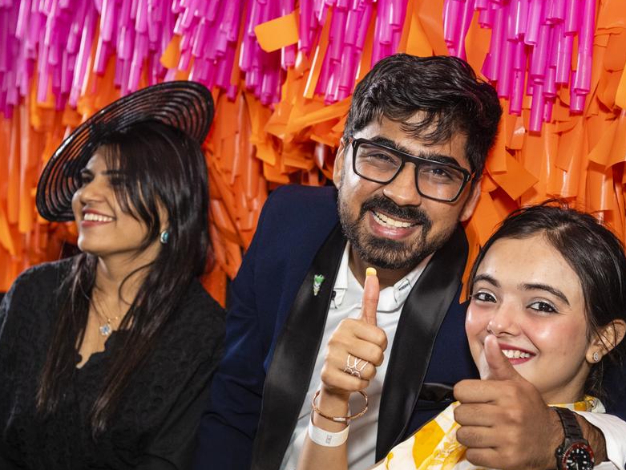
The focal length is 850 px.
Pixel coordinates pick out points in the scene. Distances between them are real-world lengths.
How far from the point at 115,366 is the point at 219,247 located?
389mm

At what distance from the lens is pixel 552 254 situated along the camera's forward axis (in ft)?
3.87

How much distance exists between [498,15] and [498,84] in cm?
11

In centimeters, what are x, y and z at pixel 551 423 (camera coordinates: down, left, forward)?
(22, -28, 99)

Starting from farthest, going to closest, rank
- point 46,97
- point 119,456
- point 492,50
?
point 46,97 > point 119,456 > point 492,50

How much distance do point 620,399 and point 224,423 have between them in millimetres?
745

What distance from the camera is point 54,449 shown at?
1.79 metres

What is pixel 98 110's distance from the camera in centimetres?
204

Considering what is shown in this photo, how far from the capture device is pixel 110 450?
175 cm

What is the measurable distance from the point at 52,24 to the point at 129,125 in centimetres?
37

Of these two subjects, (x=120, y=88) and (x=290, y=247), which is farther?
(x=120, y=88)

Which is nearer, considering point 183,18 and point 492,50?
point 492,50

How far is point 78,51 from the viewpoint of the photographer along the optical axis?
2.09 m

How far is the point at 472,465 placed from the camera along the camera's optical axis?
120 cm

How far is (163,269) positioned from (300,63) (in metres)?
0.55

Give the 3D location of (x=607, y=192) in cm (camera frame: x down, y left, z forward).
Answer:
(-7, -48, 139)

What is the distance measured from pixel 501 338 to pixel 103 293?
108 cm

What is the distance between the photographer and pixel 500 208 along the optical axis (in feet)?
5.02

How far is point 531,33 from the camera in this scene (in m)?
1.36

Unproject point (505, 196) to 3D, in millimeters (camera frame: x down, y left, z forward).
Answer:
(-68, -343, 1522)

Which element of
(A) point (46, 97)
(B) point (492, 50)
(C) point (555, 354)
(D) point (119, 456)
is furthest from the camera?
(A) point (46, 97)

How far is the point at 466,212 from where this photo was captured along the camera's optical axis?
4.99 feet

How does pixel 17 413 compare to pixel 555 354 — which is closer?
pixel 555 354
